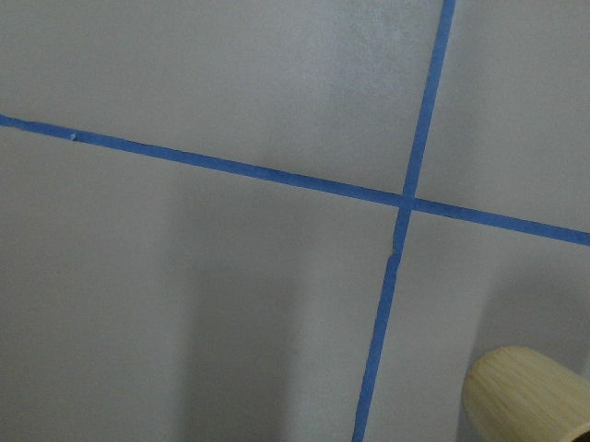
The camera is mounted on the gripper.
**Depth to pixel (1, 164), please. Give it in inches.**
Estimated at 14.6 inches.

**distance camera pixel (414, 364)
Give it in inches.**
13.4 inches or so.

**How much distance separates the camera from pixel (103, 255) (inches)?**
Somewhere near 14.2 inches.

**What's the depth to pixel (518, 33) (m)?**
0.342 metres from the camera.

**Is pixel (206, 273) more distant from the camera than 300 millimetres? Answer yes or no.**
yes

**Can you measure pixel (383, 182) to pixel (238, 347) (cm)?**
Close to 18.0 centimetres.

